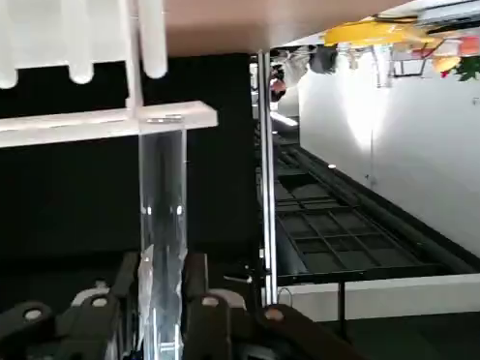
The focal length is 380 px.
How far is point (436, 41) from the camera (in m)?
0.86
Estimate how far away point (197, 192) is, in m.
1.46
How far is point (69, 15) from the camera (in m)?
0.16
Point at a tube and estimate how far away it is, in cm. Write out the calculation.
Pixel: (162, 149)
Edges: (141, 247), (186, 247)
Apparent size = 186 - 141 = 45 px
Physical size ≈ 1.7 cm
Distance = focal length * physical size / apparent size = 380 * 1.7 / 45 = 14.4 cm
